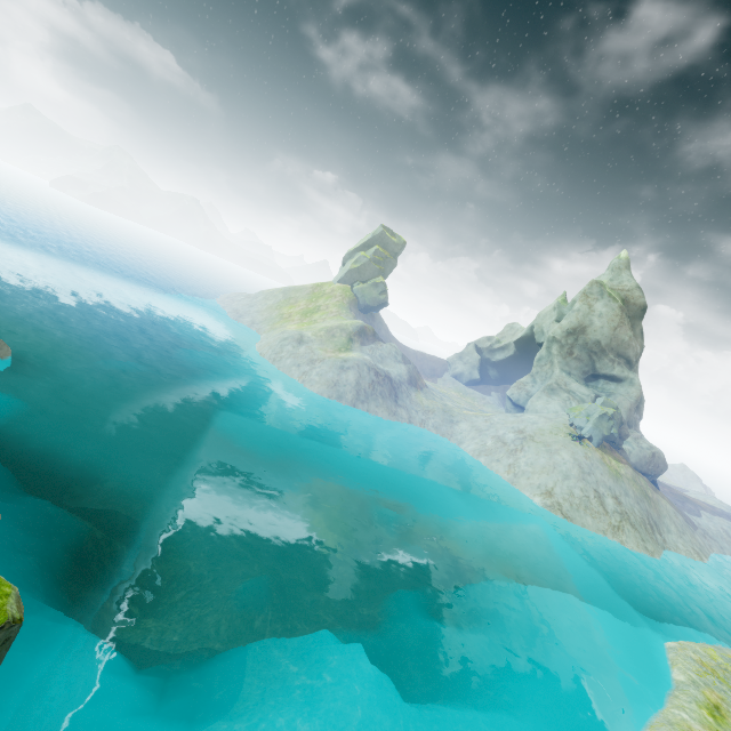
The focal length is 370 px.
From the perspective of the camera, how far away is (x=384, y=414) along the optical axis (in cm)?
4109

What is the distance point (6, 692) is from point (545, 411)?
165ft

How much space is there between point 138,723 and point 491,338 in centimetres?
7285

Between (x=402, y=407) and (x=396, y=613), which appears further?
(x=402, y=407)

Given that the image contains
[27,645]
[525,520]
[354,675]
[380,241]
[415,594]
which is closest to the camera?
[27,645]

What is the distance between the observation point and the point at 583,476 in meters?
37.2

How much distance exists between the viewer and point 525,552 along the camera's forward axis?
30.9m

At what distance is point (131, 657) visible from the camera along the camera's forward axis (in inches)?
539

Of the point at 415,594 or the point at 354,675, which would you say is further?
the point at 415,594

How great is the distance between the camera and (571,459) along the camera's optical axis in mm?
38406

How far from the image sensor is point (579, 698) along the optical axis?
50.1 ft

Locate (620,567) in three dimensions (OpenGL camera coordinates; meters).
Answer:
(22.37, -17.67, -32.03)

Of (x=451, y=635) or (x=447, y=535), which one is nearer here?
(x=451, y=635)

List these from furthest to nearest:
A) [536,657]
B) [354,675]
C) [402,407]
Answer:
[402,407], [536,657], [354,675]

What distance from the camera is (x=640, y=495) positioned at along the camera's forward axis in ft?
131

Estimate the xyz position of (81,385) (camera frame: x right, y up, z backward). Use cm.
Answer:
(-2460, -173, -3167)

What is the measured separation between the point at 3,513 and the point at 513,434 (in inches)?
1643

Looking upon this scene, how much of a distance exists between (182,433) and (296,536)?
13512mm

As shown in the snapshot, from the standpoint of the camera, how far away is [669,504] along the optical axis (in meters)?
44.9

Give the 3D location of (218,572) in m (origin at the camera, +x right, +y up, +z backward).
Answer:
(-7.96, -11.24, -19.81)

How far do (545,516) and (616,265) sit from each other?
41030 mm

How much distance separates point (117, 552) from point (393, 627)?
47.4 feet

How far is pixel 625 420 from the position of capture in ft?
155
